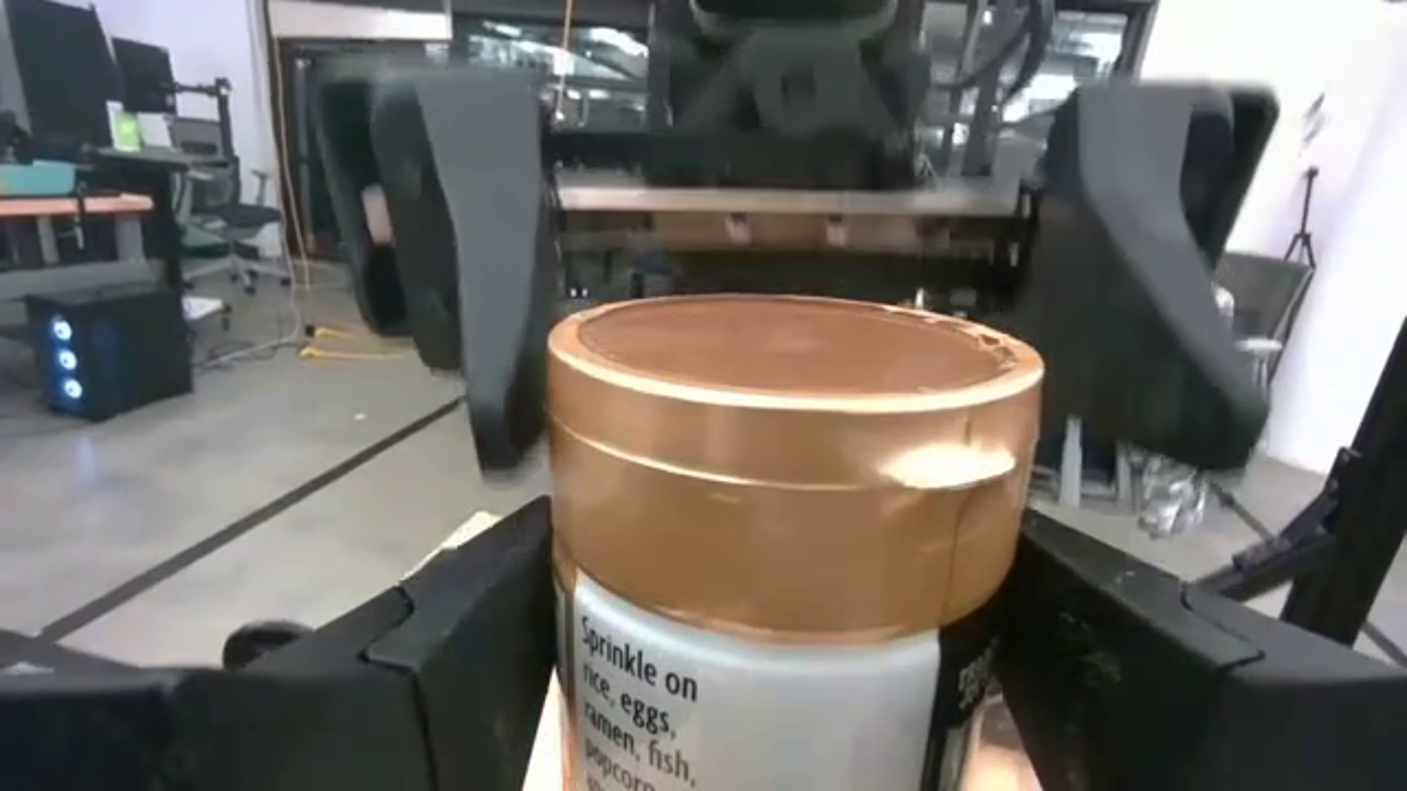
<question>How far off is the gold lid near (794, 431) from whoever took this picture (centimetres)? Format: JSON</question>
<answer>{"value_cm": 6.5}</answer>
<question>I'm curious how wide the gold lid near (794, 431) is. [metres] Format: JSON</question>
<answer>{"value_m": 0.052}</answer>
